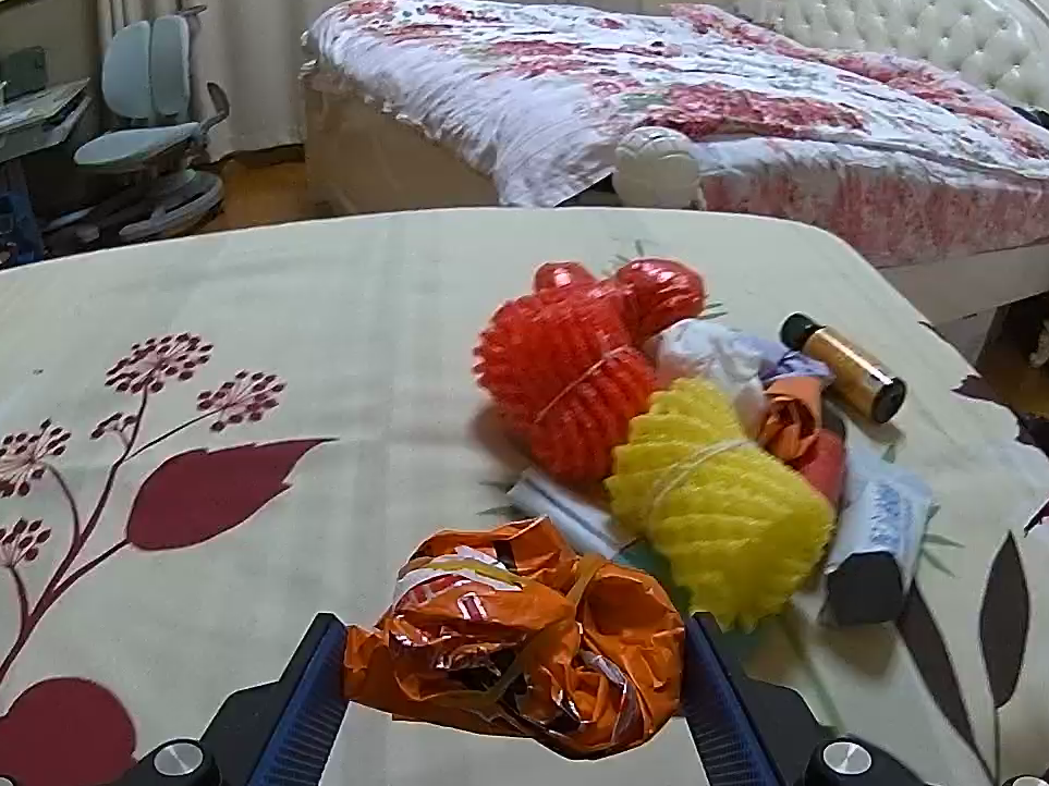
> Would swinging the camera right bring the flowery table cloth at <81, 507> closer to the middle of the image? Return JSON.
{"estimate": "no"}
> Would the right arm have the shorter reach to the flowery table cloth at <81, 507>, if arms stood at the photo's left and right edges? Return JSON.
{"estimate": "no"}
